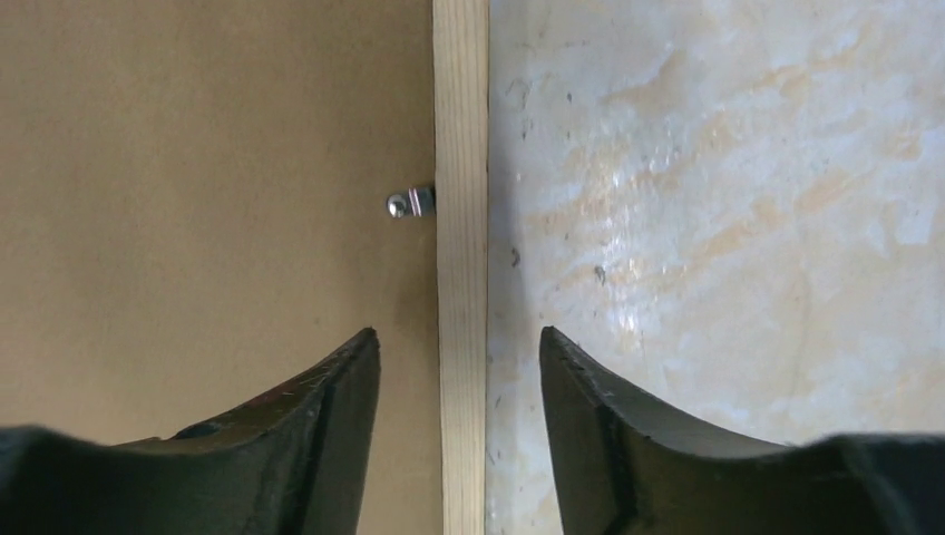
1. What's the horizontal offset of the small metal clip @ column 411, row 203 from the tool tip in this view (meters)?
0.016 m to the left.
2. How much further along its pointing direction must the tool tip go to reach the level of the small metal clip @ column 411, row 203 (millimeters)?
36 mm.
